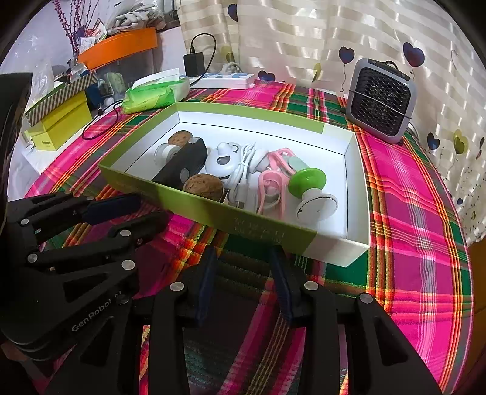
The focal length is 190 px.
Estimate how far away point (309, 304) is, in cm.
6.9
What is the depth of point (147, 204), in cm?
15.6
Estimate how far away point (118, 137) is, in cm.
24.9
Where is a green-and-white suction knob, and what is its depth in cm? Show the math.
Pixel: (307, 182)
Edges: (298, 170), (322, 220)
Apparent span = sqrt((322 - 298)**2 + (220 - 170)**2) = 55 px
True span ~ 4.2 cm
Depth = focal length * true span / apparent span = 190 * 4.2 / 55 = 14.5 cm
